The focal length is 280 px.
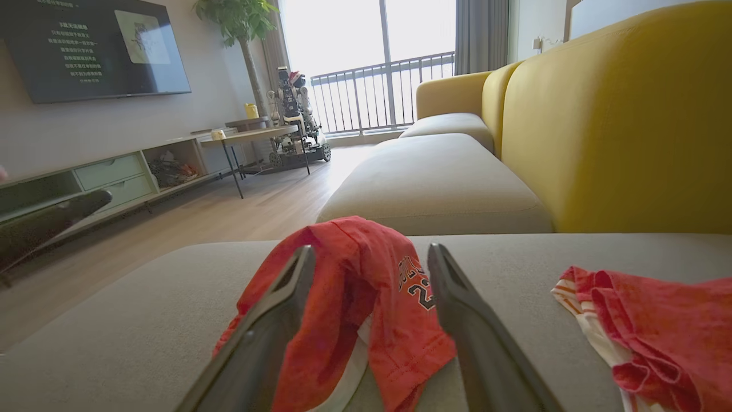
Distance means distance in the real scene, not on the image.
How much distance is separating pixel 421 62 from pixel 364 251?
141.47 inches

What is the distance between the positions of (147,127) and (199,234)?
1.244 metres

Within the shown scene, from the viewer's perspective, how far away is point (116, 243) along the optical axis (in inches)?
65.05

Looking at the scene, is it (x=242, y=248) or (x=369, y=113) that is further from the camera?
(x=369, y=113)

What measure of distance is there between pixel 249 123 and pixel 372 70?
167.7 cm

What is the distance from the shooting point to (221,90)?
280.1 cm

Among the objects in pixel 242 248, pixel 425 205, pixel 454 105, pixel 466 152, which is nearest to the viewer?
pixel 242 248

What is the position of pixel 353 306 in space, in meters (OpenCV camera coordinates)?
(-0.012, 0.085, 0.239)

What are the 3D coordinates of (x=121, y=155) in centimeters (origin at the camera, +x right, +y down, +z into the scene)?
(-161.1, -32.5, 182.2)

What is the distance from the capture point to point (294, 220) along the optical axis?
62.45 inches

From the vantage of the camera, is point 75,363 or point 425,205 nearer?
point 75,363

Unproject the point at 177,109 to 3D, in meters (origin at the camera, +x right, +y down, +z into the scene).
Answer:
(-1.620, -0.819, 2.399)

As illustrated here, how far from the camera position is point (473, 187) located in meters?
0.697

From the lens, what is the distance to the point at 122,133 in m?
2.014

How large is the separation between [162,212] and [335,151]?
1841mm

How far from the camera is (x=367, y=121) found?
374.8 cm

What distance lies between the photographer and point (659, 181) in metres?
0.464

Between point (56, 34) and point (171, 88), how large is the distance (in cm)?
75.5

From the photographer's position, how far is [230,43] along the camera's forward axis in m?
2.743

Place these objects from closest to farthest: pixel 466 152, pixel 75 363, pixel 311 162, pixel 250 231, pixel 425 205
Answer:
pixel 75 363 → pixel 425 205 → pixel 466 152 → pixel 250 231 → pixel 311 162

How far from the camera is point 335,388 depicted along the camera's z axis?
0.698ft

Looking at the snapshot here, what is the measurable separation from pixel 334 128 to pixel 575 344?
12.811 feet

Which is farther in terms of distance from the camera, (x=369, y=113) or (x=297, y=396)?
(x=369, y=113)
